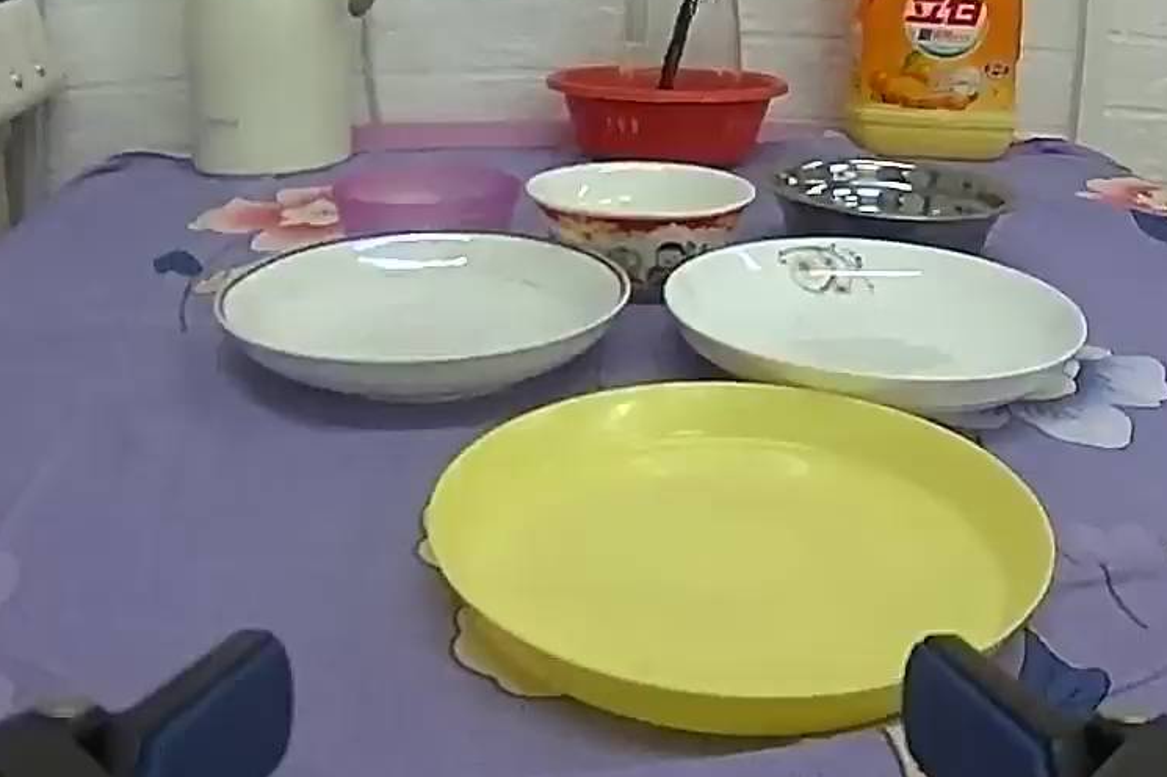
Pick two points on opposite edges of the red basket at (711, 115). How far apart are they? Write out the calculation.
True span ≈ 14.3 cm
Opposite edges: (569, 110), (763, 119)
Apparent span = √((763 - 569)² + (119 - 110)²) = 194 px
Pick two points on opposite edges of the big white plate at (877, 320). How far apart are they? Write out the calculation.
True span ≈ 17.0 cm
Opposite edges: (672, 279), (1068, 358)
Apparent span = √((1068 - 672)² + (358 - 279)²) = 404 px
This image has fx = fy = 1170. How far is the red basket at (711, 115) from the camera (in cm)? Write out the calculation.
Distance = focal length · true span / apparent span = 1170 · 14.3 / 194 = 86.2 cm
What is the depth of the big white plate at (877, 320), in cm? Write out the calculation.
Distance = focal length · true span / apparent span = 1170 · 17.0 / 404 = 49.2 cm
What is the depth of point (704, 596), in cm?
32.4
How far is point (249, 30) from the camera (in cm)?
80.3
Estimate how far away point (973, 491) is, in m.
0.358
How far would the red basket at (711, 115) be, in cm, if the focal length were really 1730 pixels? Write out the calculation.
Distance = focal length · true span / apparent span = 1730 · 14.3 / 194 = 127.5 cm
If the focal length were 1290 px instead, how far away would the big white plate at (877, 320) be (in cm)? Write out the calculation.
Distance = focal length · true span / apparent span = 1290 · 17.0 / 404 = 54.3 cm
